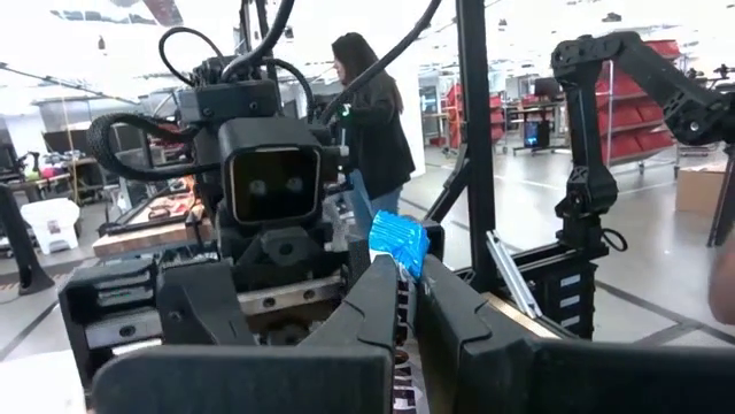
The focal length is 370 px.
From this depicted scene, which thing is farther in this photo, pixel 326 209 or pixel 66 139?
pixel 66 139

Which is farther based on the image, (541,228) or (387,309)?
(541,228)

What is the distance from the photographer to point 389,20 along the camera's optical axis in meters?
4.750

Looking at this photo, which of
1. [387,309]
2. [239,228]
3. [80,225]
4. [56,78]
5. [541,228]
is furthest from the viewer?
[80,225]

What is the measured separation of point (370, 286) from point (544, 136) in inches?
221.59

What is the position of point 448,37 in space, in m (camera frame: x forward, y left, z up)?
(4.656, -0.987, 2.171)

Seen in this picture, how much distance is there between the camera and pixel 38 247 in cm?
408.6

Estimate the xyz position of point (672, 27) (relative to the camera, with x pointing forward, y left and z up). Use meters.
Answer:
(4.017, -3.300, 1.997)

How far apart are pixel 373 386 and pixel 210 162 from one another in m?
0.223

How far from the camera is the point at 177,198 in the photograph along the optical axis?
2.057 meters

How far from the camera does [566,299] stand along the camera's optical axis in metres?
0.702

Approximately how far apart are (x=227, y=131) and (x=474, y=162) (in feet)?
1.597

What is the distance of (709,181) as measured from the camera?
3127mm

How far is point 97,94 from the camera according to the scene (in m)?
4.146

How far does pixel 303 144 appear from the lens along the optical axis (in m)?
0.183

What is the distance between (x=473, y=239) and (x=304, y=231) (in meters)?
0.496

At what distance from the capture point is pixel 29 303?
305.1 cm
